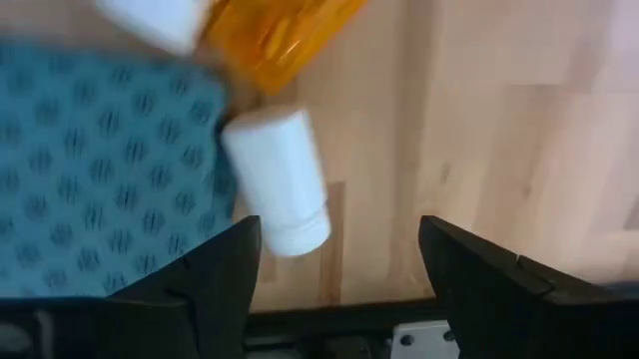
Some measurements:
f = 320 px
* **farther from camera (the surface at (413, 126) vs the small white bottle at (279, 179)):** The surface at (413, 126)
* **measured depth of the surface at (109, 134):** 14.0 centimeters
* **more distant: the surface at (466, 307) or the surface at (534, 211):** The surface at (534, 211)
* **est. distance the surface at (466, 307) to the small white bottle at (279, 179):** 9.1 centimeters
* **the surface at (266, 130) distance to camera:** 13.7 centimeters
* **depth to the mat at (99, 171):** 14.2 centimeters
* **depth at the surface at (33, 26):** 13.6 centimeters
